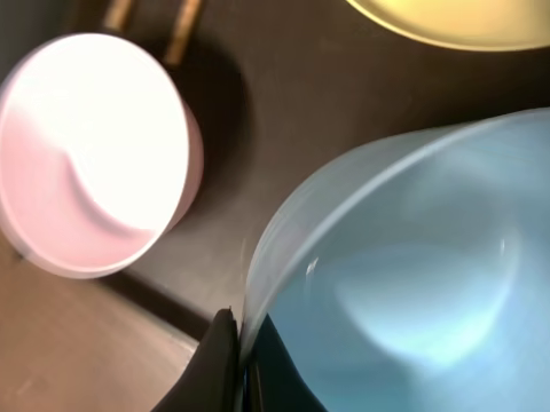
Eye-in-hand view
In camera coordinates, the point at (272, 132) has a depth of 0.201 m.
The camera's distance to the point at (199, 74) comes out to 0.207 m.
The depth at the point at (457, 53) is 0.184 m.
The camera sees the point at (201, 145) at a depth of 0.201 m.
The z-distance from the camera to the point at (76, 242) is 0.198 m.
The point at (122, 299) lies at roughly 0.225 m from the camera.
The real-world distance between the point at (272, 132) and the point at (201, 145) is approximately 0.039 m.
